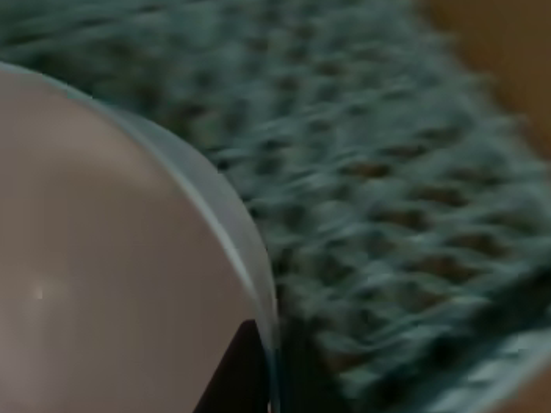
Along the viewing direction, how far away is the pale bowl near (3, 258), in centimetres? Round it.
14 centimetres
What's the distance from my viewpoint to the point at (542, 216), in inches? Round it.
21 inches
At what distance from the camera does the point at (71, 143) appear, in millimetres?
125 millimetres
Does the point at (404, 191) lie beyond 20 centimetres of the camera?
Yes
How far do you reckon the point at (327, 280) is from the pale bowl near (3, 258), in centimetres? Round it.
33 centimetres
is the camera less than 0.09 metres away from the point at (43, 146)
No
